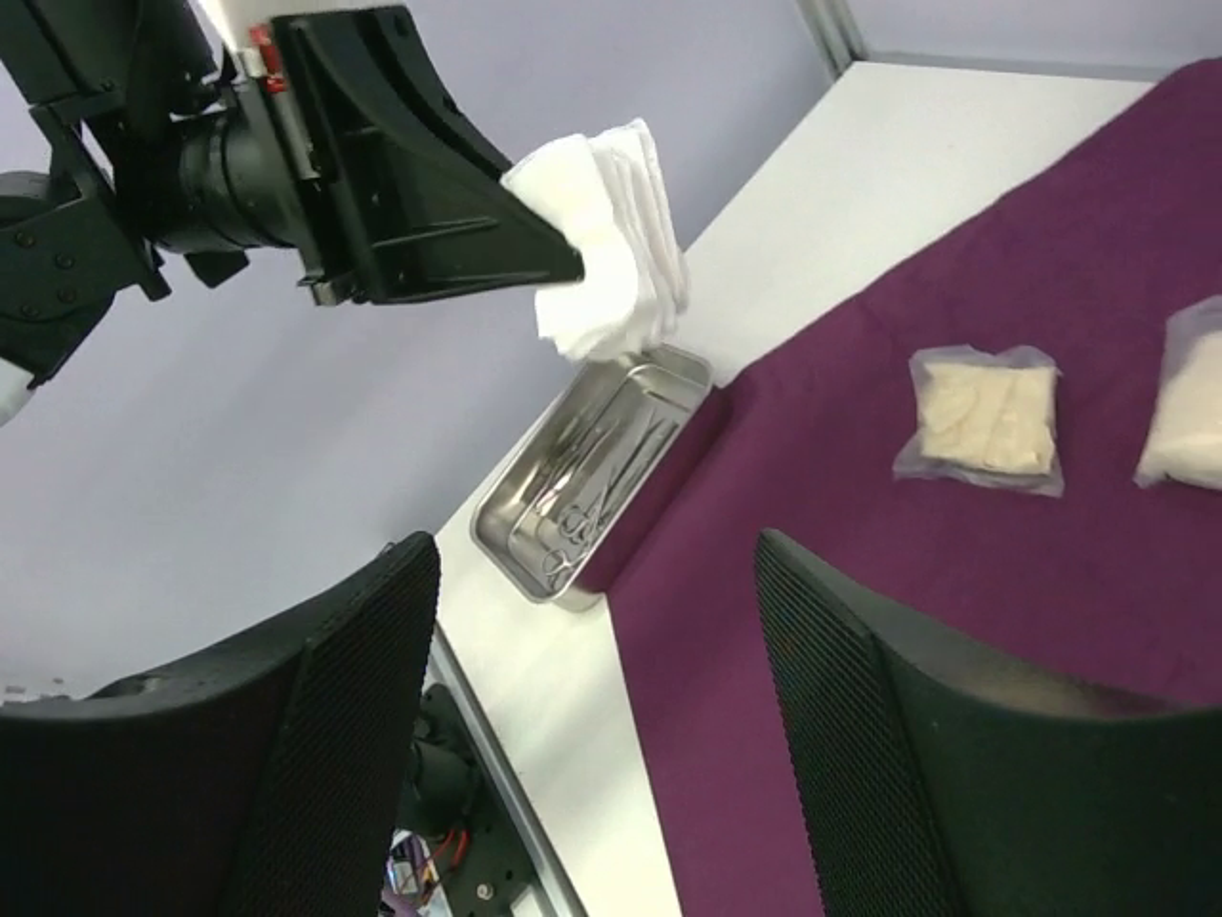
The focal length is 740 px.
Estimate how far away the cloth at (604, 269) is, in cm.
23.8
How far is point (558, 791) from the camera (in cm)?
53.3
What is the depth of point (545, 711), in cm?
57.8
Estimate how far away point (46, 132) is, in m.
0.269
